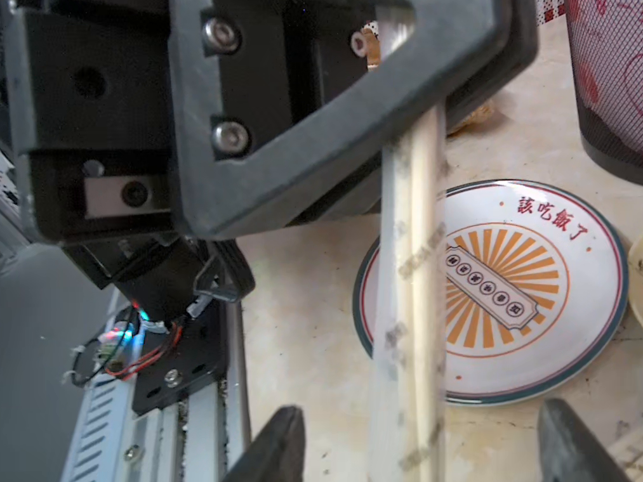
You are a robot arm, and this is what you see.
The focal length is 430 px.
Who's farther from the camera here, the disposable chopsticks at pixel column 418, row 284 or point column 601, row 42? Point column 601, row 42.
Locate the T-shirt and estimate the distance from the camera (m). Not in view.
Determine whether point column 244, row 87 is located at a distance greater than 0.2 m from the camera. No.
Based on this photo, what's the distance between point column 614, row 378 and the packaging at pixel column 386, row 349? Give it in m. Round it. 0.22 m.
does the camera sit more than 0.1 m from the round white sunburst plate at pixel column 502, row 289 Yes.
